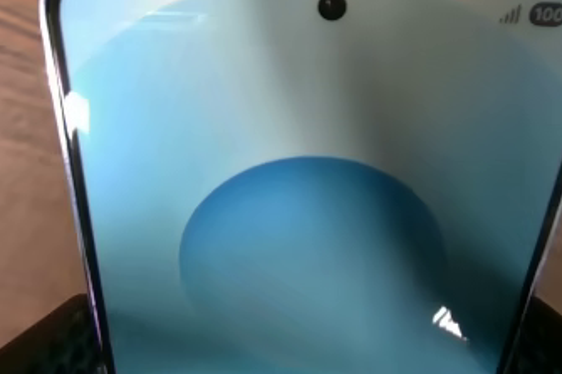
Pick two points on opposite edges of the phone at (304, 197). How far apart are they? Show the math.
True span ≈ 6.9 cm
Endpoints: (72, 186), (558, 211)
Span in the image = sqrt((558 - 72)^2 + (211 - 186)^2) = 487 px
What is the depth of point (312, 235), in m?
0.079
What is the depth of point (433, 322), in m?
0.086
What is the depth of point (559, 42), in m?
0.068
